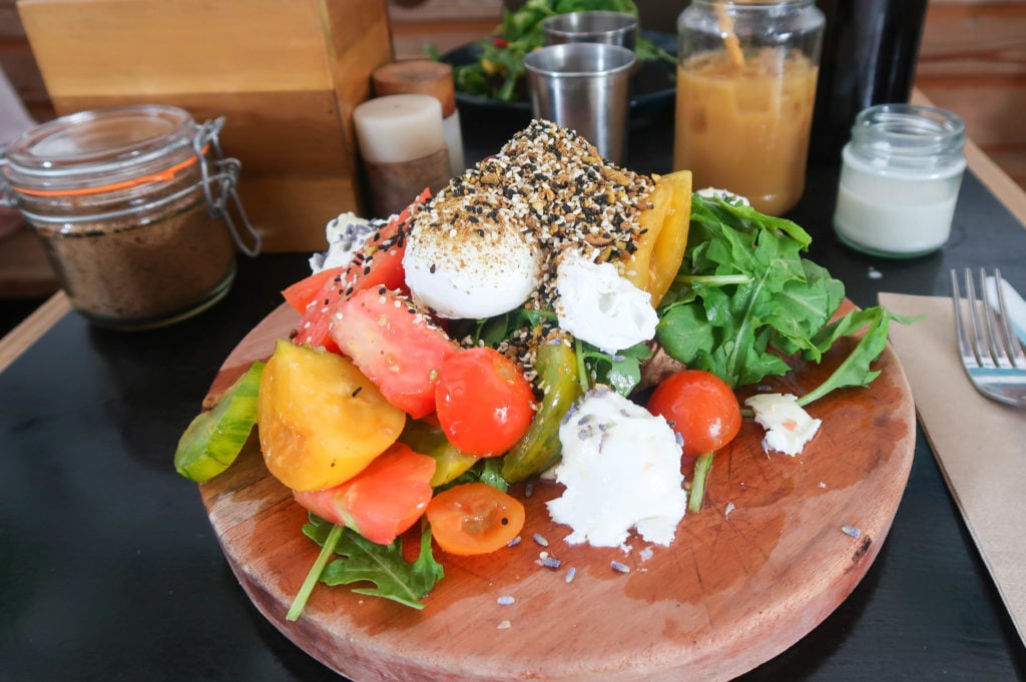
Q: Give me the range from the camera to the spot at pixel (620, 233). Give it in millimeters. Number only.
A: 359
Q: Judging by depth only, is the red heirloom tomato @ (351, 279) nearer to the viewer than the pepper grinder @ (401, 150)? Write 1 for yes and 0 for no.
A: 1
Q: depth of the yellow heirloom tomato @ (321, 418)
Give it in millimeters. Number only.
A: 321
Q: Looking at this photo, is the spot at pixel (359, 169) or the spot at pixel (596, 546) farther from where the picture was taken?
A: spot at pixel (359, 169)
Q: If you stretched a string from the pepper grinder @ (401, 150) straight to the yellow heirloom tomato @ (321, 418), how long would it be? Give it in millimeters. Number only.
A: 198
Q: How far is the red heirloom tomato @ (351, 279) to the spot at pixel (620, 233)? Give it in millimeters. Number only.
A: 95
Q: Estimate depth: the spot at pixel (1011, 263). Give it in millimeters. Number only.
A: 472
